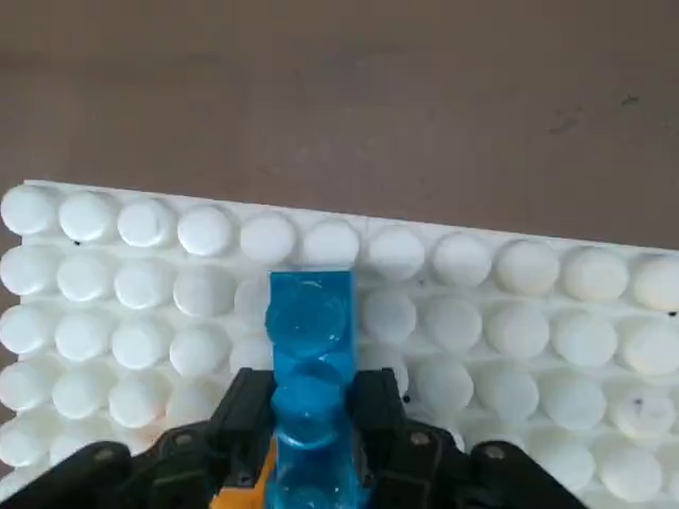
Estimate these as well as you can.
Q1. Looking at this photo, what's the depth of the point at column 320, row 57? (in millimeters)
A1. 225

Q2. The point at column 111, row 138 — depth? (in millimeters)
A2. 237

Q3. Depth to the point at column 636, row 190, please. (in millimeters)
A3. 218

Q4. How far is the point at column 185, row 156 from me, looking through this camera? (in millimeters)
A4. 235

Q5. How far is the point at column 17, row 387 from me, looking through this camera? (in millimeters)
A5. 216

